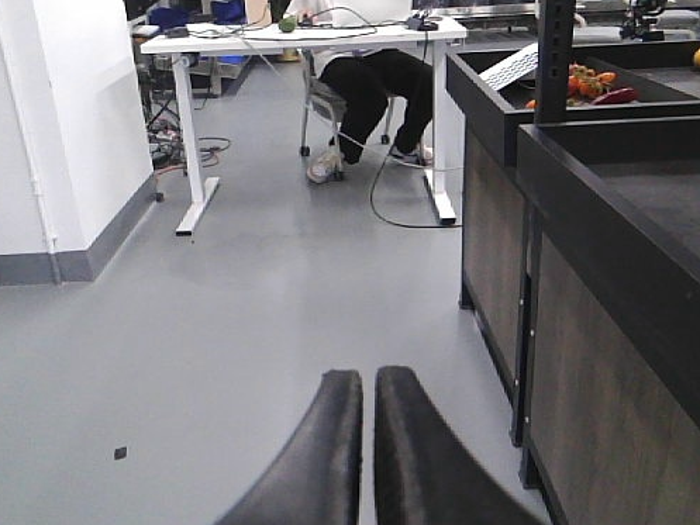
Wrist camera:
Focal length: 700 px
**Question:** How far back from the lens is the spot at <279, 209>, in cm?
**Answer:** About 299.8 cm.

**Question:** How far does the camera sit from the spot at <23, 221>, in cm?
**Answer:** 234.6 cm from the camera.

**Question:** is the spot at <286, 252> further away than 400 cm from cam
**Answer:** no

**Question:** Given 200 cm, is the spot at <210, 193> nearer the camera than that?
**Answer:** no

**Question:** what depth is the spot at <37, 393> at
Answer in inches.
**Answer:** The camera is 72.2 in from the spot at <37, 393>.

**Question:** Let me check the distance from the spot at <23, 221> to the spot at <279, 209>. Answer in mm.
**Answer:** My estimate is 1020 mm.

